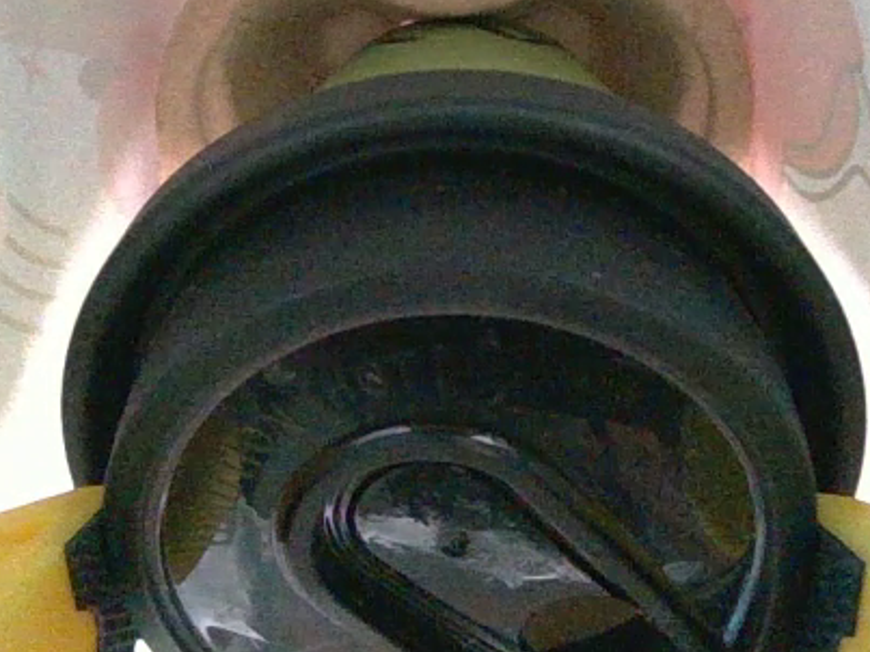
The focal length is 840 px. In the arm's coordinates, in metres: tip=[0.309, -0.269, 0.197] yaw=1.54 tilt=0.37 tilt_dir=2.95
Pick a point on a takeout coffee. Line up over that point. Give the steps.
Takeout coffee: pixel (467, 361)
Spot straight below the gripper: (456, 536)
Gap right in the image ≈ 0.000 m
Gap up in the image ≈ 0.024 m
Image right, in the arm's axes = (cos(yaw), sin(yaw)) = (cos(1.54), sin(1.54)) = (0.031, 1.000)
Image up, in the arm's axes = (-sin(yaw), cos(yaw)) = (-1.000, 0.031)
Move = gap right × image right + gap up × image up = 0.000 × (0.031, 1.000) + 0.024 × (-1.000, 0.031) = (-0.024, 0.001) m
New position = tip + move = (0.309, -0.269) + (-0.024, 0.001) = (0.285, -0.268) m
Distance to move = √((-0.024)² + 0.001²) = 0.024 m
Lined up before moving (within 0.02 m)? 0.024 ≥ 0.02, so no
